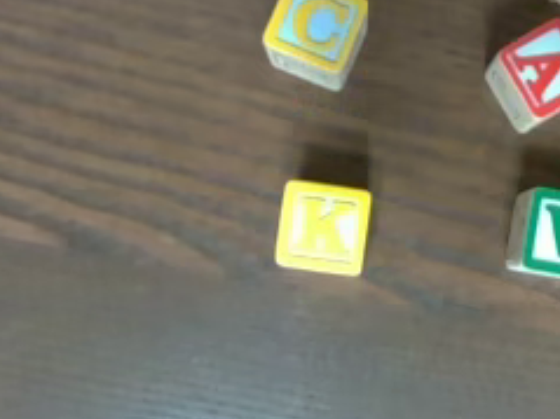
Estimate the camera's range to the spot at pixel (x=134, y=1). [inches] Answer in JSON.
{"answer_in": 12.3}

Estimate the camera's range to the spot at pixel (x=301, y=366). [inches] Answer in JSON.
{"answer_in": 11.6}

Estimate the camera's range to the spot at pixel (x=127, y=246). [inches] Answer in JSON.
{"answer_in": 12.0}

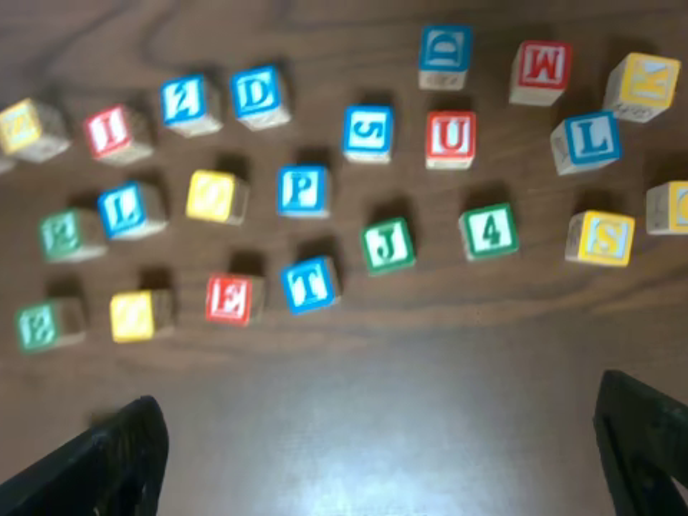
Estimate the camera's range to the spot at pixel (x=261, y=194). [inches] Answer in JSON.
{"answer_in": 13.5}

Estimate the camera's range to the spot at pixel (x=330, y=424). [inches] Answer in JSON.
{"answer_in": 13.1}

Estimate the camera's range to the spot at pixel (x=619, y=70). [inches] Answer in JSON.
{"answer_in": 11.1}

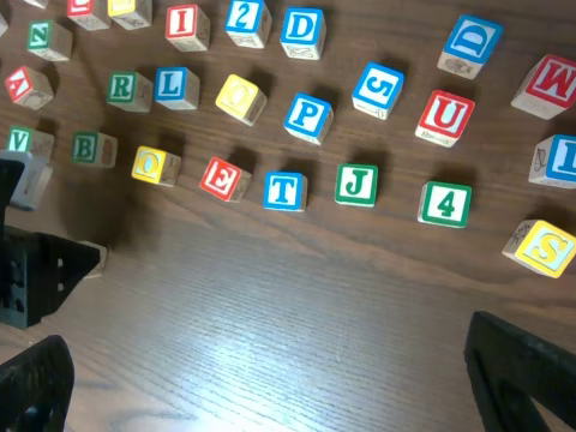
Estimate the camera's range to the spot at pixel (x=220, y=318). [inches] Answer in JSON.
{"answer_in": 14.0}

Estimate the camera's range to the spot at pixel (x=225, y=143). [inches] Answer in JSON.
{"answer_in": 14.1}

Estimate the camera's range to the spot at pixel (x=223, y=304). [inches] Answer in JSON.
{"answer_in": 14.0}

